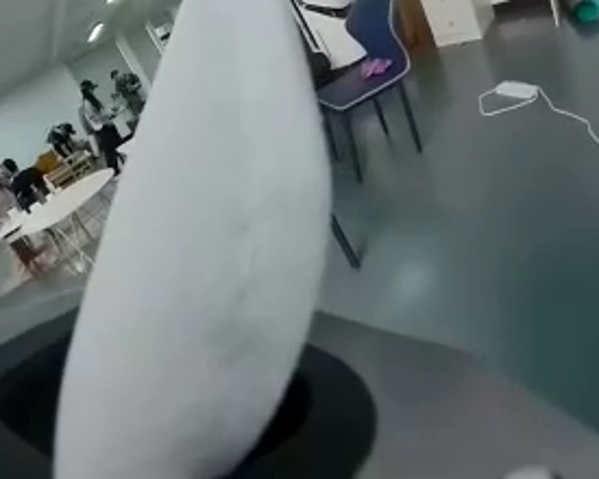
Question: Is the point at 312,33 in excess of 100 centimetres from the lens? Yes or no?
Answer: Yes

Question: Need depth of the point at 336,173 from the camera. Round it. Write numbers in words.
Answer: One hundred eighty-eight centimetres

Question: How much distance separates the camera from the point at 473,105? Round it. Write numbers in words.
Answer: One hundred seventy-nine centimetres

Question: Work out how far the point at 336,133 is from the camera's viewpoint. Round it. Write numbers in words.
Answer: Two hundred twenty-four centimetres

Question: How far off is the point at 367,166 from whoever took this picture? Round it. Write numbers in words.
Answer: One hundred eighty centimetres

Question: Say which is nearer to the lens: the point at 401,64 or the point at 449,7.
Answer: The point at 401,64

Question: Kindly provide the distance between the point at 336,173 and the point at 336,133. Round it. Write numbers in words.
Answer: Fifty centimetres

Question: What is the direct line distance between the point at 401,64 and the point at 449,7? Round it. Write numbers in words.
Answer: One hundred fifty centimetres

